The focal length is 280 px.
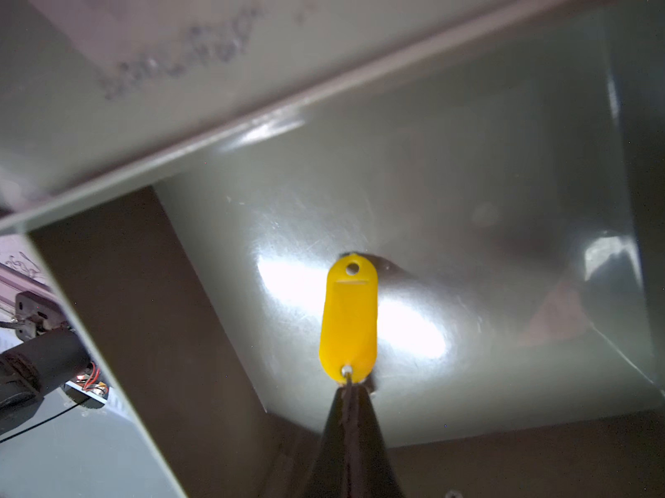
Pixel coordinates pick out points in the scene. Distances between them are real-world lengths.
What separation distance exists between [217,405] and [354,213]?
0.351 ft

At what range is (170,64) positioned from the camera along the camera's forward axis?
0.066 meters

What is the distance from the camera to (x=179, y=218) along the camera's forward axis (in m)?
0.142

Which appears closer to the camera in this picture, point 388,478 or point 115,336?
point 388,478

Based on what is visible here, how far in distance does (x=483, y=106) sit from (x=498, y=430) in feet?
0.459

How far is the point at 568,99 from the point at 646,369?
111 millimetres

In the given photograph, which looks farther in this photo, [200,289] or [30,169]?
[200,289]

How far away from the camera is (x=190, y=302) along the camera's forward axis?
14.2 cm

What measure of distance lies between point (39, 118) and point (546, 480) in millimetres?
206

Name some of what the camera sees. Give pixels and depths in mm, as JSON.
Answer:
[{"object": "yellow-tagged key", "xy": [349, 318], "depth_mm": 110}]

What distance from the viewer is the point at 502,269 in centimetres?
11.3

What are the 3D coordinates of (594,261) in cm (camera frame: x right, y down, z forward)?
(10.4, 0.5, 10.4)

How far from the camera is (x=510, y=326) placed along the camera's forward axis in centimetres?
11.9

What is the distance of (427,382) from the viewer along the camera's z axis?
0.447ft

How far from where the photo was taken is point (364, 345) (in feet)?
0.348

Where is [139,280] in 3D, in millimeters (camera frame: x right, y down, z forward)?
(-79, 12, 121)

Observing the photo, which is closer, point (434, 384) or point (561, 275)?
point (561, 275)

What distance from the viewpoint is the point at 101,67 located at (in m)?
0.070
